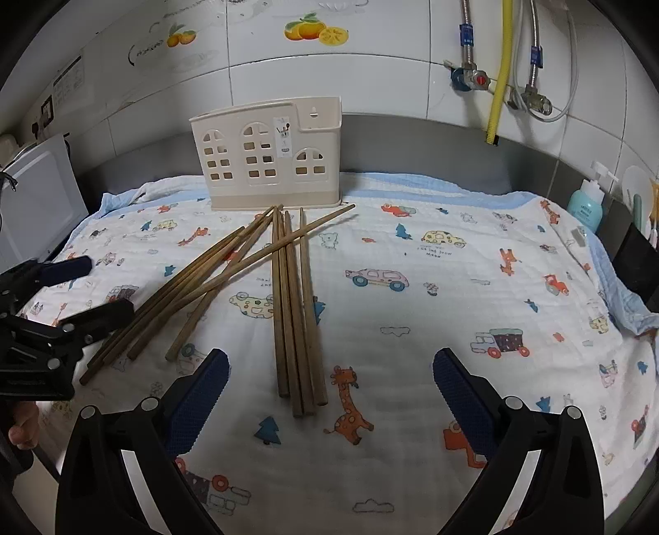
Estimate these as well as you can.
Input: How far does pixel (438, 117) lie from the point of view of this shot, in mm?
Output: 336 mm or so.
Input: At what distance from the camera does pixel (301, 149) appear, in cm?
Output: I'd say 26.2 cm.
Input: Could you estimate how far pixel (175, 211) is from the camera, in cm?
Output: Close to 35.0 cm.
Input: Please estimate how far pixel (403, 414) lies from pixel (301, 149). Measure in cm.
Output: Somewhere around 27.6 cm.
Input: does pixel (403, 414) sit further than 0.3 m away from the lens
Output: No.
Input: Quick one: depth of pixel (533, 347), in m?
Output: It's 0.157 m away.
